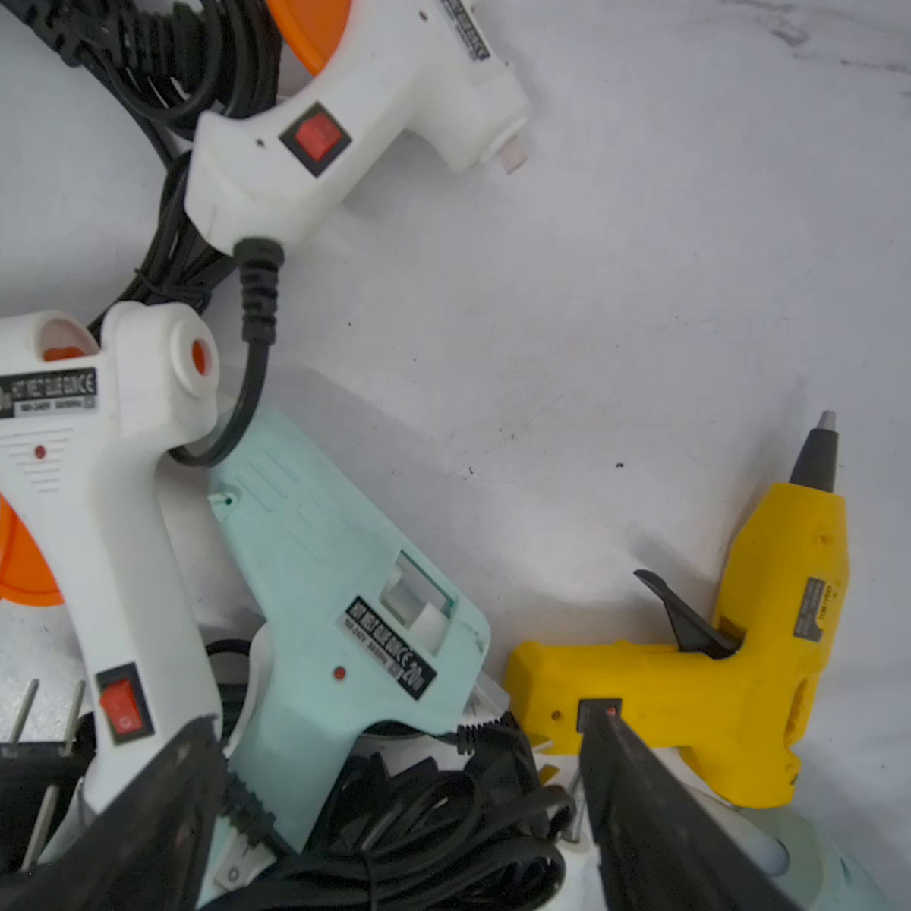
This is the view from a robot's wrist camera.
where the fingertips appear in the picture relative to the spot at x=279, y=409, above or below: below
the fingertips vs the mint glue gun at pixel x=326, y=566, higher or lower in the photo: lower
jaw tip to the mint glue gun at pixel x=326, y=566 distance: 50 millimeters
